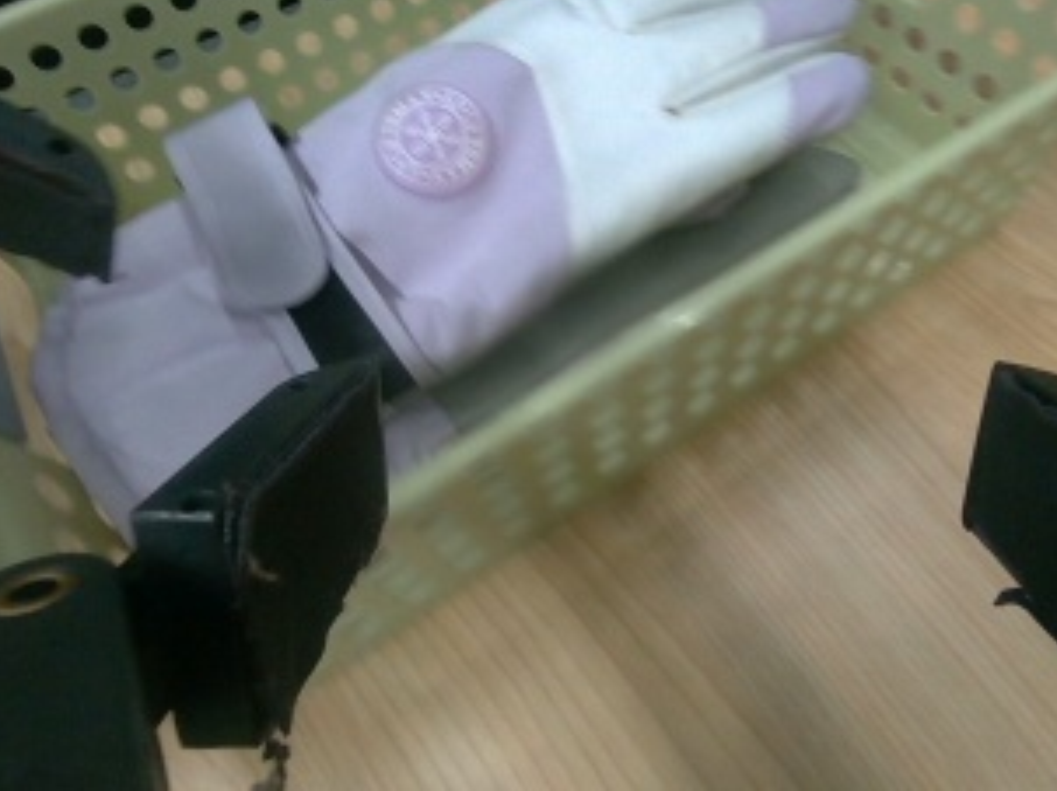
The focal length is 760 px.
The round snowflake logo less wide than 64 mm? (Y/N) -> Y
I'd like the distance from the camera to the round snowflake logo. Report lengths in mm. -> 192 mm
